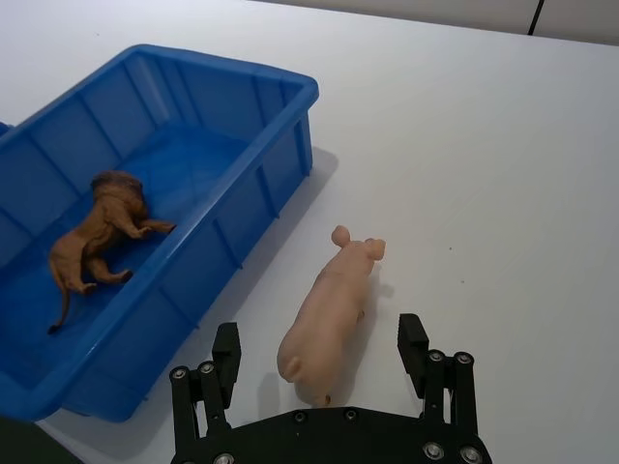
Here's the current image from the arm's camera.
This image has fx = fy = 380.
1. nearer the camera? the pink pig doll located at [327, 311] or the spot at [252, 94]
The pink pig doll located at [327, 311].
2. nearer the camera? the orange-brown furry animal doll located at [98, 235] or the spot at [519, 91]
The orange-brown furry animal doll located at [98, 235].
3. nearer the camera? the spot at [150, 176] or the blue box located at [241, 208]
The blue box located at [241, 208].
4. nearer the camera? the spot at [273, 205] or the spot at [360, 382]
The spot at [360, 382].
5. nearer the camera? the spot at [283, 130] or the spot at [592, 181]
The spot at [283, 130].
6. What's the straight distance from the orange-brown furry animal doll located at [98, 235] over to the pink pig doll located at [327, 311]?
165 mm.
7. what is distance between the blue box located at [241, 208] and the spot at [283, 130]
55 mm.
